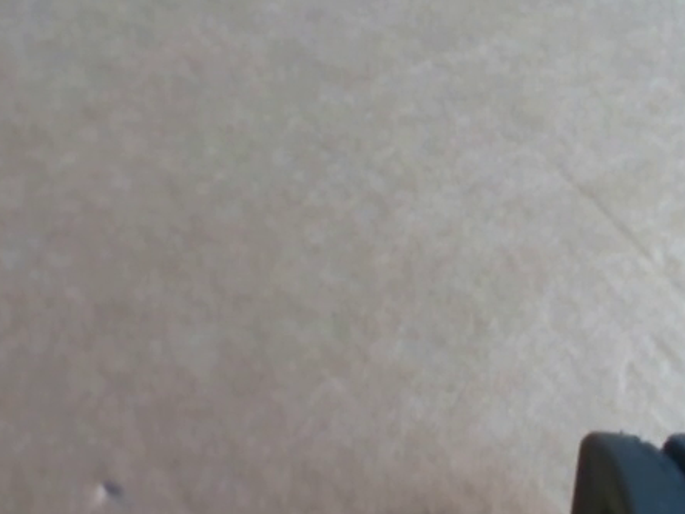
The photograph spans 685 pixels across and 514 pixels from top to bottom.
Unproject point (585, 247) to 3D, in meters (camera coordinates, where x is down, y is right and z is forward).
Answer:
(-0.001, 0.040, 0.157)

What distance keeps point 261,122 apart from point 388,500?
0.066 meters

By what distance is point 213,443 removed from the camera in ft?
0.390

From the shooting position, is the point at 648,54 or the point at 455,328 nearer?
the point at 455,328

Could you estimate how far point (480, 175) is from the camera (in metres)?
0.161

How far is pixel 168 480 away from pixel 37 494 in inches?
0.62

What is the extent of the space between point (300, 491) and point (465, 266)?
4.8cm

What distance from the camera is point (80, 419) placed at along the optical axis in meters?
0.116

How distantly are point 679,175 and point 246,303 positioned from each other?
8.7cm

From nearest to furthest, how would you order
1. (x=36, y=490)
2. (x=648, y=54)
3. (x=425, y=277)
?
1. (x=36, y=490)
2. (x=425, y=277)
3. (x=648, y=54)

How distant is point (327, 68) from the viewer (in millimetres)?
166

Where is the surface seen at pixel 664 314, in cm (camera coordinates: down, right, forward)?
(0.9, 5.1, 15.3)

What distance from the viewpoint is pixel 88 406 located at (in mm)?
117

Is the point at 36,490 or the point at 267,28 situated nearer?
the point at 36,490

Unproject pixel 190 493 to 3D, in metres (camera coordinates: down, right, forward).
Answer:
(0.029, -0.019, 0.114)

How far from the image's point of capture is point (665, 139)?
7.01 inches

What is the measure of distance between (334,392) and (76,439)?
3.5 cm

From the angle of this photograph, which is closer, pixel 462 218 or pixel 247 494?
pixel 247 494

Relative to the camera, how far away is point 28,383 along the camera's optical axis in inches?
4.61

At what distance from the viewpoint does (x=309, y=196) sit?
0.148 m

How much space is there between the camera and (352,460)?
0.404ft

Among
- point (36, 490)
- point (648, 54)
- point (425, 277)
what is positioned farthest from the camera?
point (648, 54)

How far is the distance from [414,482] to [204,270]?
0.138 feet
